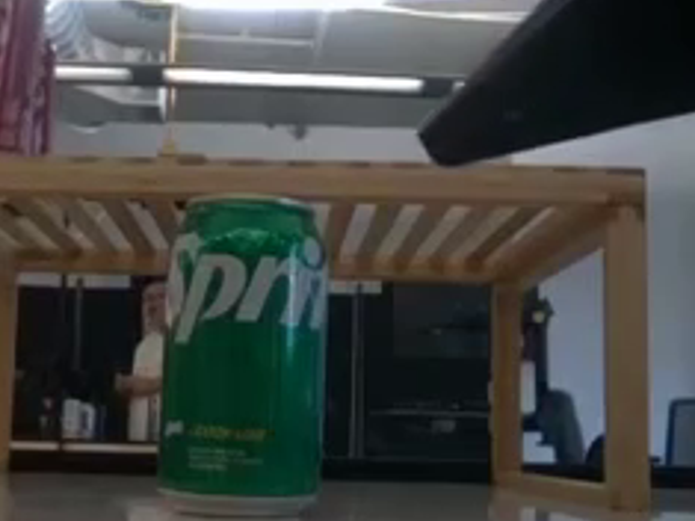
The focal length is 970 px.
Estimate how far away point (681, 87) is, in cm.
22.7
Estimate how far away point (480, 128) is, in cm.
24.4
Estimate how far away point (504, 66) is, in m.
0.24
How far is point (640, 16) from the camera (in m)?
0.23
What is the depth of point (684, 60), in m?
0.23
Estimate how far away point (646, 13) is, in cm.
22.9
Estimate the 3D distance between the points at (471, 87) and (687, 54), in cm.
5.0
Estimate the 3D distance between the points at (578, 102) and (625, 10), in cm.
2.3
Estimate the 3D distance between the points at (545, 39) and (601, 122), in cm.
2.5
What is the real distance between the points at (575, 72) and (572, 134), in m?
0.01
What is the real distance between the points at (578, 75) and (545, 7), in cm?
2.5
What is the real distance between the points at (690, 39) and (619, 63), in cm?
1.6
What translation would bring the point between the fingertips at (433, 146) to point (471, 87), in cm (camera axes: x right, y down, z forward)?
0.8, -1.3, -0.9
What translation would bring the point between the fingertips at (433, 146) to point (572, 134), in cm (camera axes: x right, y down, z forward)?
3.2, 0.0, -1.4
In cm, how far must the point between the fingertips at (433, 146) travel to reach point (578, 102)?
3.7
